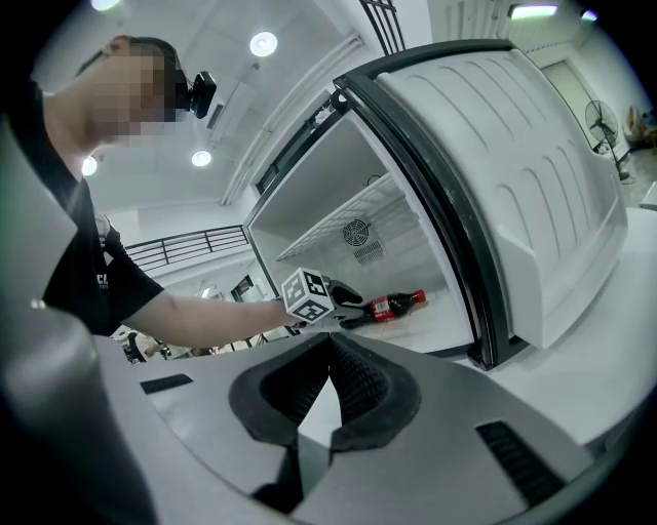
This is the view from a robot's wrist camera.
The camera sees the bottle at pixel [395, 305] at a depth of 38 centimeters.
The camera sees point [331, 195] at a depth of 44 centimeters.
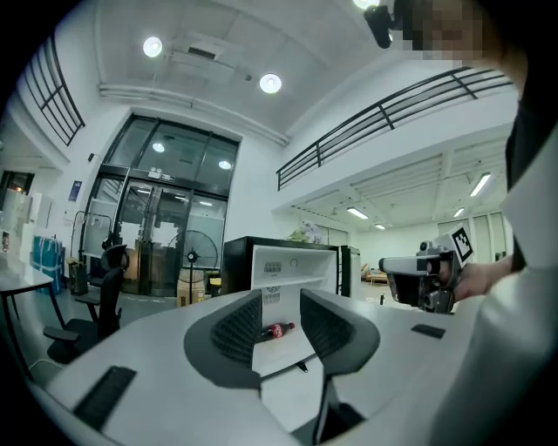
The camera sees point [193, 144] at a depth of 295 centimeters.
The camera sees the distant bottle at pixel [275, 331] at a depth of 49 centimeters.
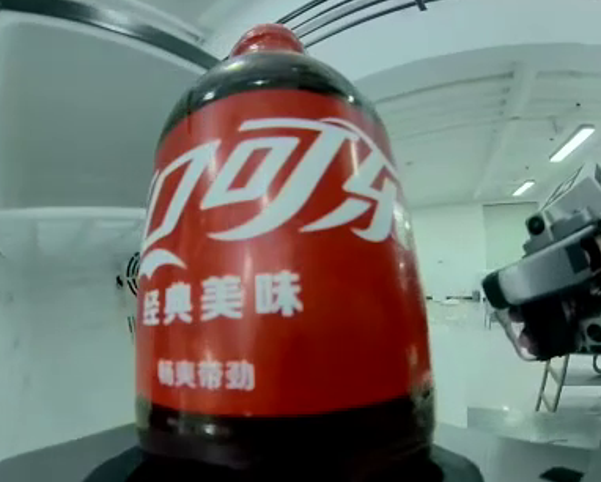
The camera sees point [123, 139] at a depth of 19 centimeters.
The camera sees point [90, 263] at a depth of 23 centimeters.
